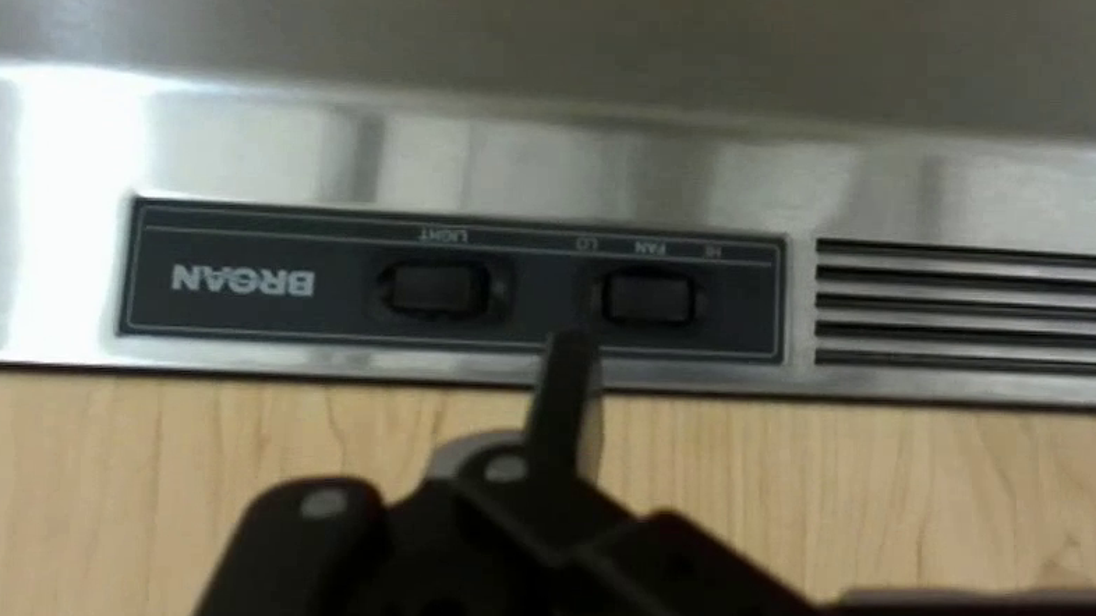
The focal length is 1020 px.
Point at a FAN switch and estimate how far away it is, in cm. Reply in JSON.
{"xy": [649, 296], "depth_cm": 23.0}
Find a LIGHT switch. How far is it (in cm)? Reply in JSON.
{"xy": [437, 289], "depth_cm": 22.5}
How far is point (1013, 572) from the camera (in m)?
0.24
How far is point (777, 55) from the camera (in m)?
0.22
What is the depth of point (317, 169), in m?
0.23
